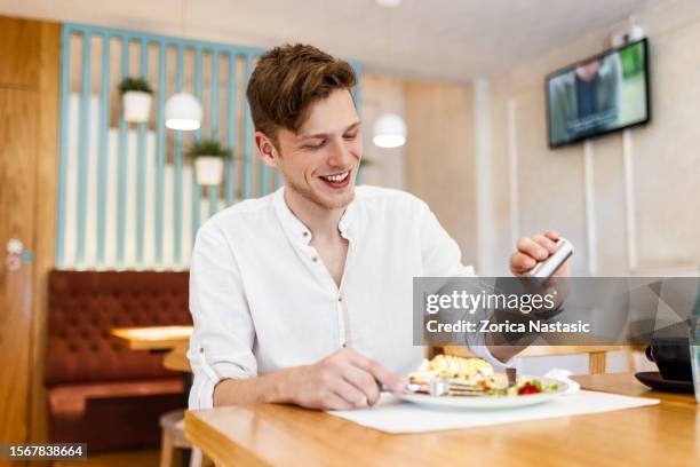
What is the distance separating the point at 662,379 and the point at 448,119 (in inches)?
219

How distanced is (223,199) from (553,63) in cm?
283

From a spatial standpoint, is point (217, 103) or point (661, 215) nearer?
point (661, 215)

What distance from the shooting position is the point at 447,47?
17.3ft

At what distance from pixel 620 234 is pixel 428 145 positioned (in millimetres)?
2547

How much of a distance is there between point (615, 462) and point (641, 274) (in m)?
4.25

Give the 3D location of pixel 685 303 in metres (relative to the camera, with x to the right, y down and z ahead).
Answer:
(1.74, 0.37, 3.48)

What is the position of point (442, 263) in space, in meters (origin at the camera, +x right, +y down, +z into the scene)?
(0.23, 0.08, 1.69)

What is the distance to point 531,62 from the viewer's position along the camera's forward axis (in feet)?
18.3

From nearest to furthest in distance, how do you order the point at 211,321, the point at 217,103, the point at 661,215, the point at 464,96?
the point at 211,321 < the point at 661,215 < the point at 217,103 < the point at 464,96

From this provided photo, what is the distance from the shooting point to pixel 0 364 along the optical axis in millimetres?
4531

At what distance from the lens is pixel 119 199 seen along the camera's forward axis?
4867 millimetres

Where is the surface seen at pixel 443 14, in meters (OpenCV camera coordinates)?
(0.64, -1.50, 4.59)

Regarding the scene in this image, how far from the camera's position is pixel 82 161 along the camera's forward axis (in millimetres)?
4770

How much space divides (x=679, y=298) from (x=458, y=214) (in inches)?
110

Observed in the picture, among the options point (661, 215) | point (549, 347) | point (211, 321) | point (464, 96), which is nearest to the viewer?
point (211, 321)

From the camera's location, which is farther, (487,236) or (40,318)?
(487,236)

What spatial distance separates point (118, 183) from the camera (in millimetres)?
4875

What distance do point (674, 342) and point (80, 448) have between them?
9.24ft

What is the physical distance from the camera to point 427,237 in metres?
1.72

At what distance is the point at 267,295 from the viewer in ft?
4.76

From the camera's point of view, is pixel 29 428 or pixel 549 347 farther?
pixel 29 428

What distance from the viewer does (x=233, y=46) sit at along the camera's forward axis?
5316 millimetres
